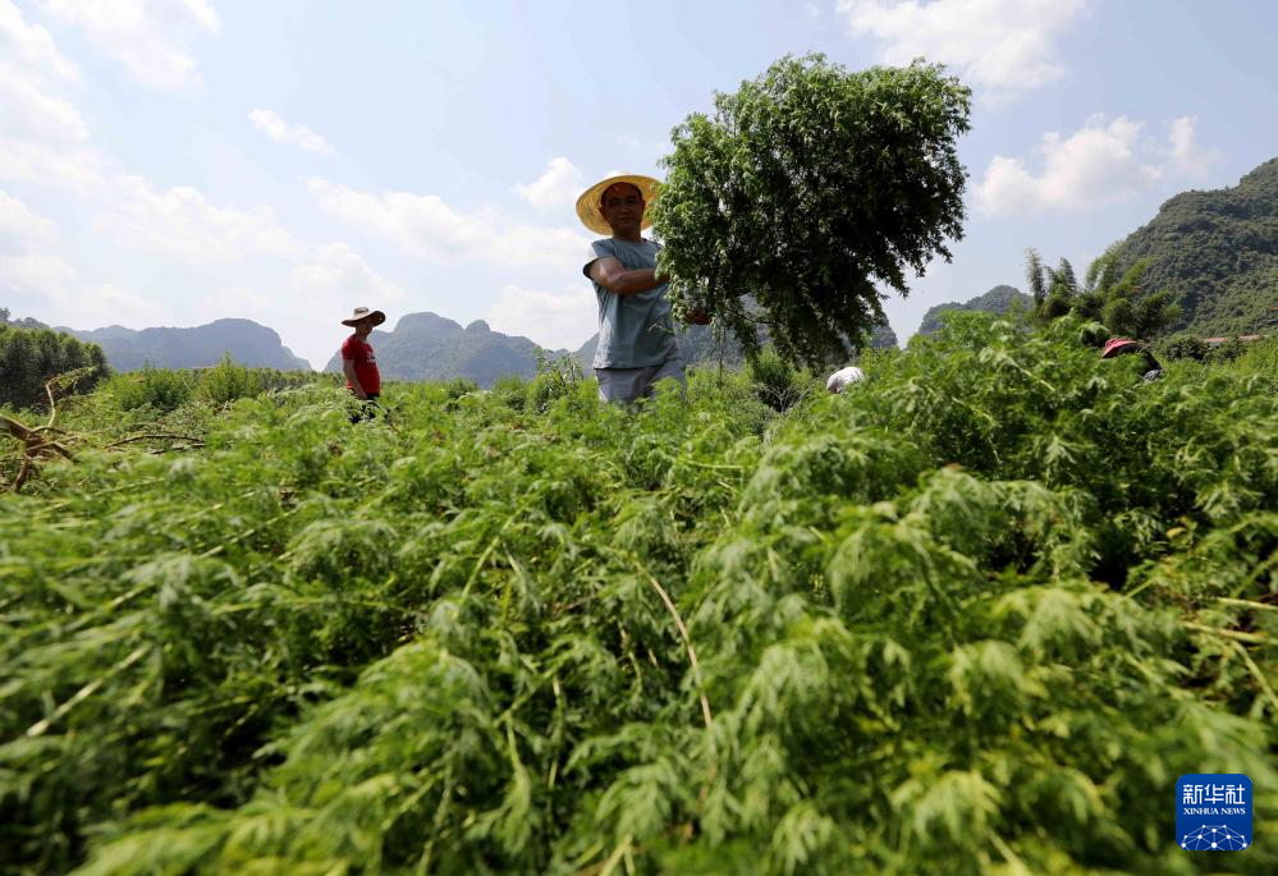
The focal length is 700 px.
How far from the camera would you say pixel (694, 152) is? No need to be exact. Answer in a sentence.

Pixel (694, 152) has a depth from the camera of 10 ft.

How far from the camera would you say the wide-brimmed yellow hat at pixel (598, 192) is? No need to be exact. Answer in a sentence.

The wide-brimmed yellow hat at pixel (598, 192) has a depth from the camera of 11 ft.

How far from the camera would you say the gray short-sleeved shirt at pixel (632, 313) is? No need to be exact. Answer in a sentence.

The gray short-sleeved shirt at pixel (632, 313) has a depth from the camera of 10 ft.

